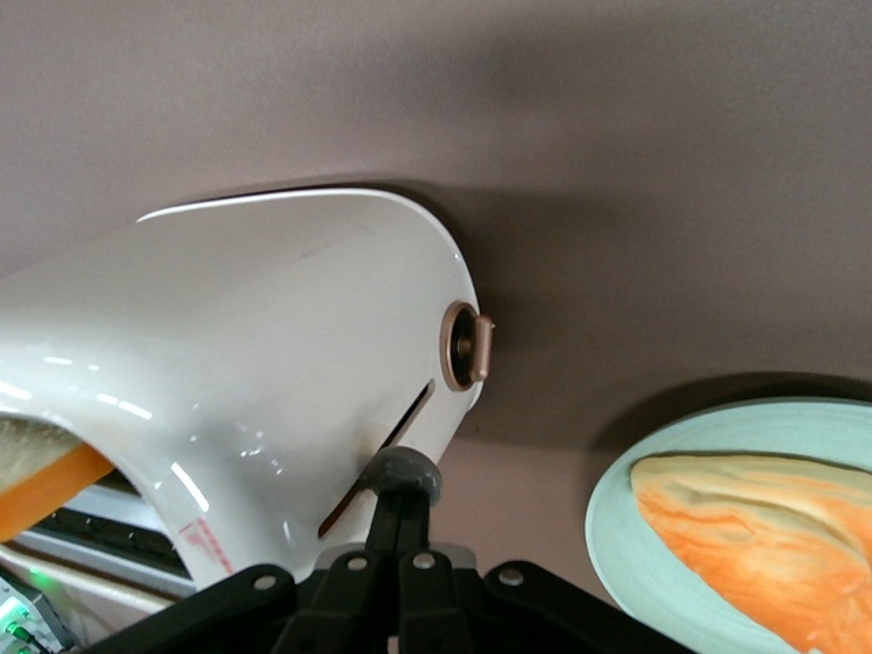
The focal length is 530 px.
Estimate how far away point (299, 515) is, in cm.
14.4
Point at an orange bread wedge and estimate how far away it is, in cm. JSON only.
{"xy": [773, 530], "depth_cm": 22.3}
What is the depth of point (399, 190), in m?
0.253
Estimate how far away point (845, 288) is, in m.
0.202
